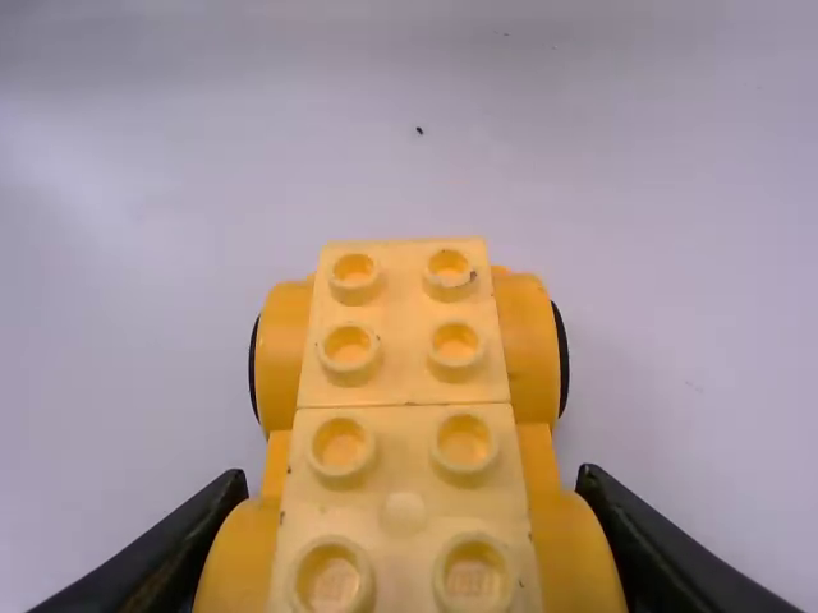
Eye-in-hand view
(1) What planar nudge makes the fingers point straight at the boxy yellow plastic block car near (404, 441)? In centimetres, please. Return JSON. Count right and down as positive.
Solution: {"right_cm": -0.1, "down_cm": -2.7}
